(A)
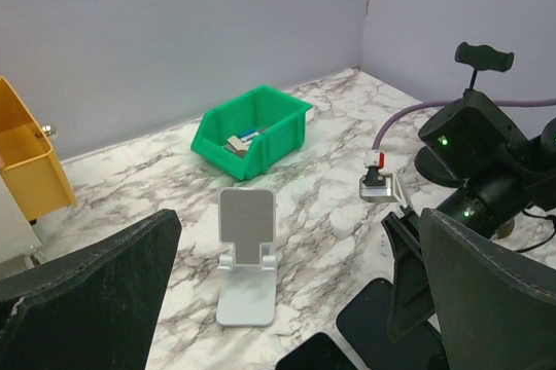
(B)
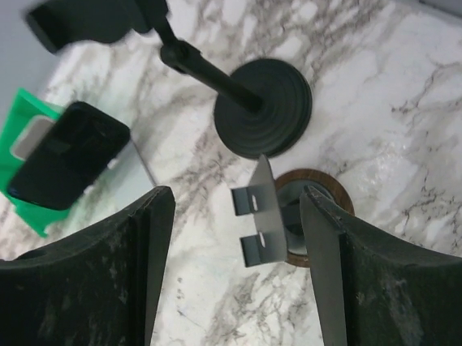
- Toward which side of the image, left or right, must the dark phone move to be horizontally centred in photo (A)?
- Left
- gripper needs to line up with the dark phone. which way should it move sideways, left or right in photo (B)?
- Left
